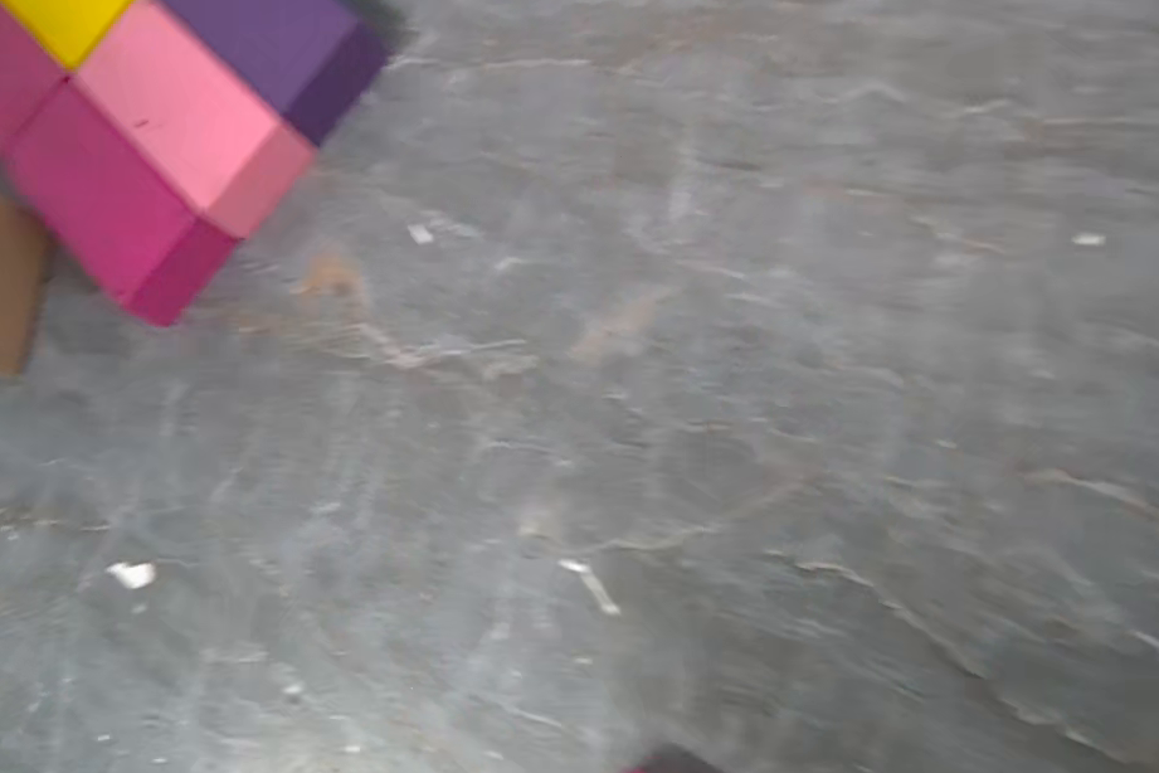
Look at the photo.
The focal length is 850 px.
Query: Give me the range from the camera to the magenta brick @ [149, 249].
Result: 20.5 centimetres
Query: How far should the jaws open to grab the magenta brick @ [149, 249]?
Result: 2.8 centimetres
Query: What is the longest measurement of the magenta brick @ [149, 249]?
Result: 6.4 centimetres
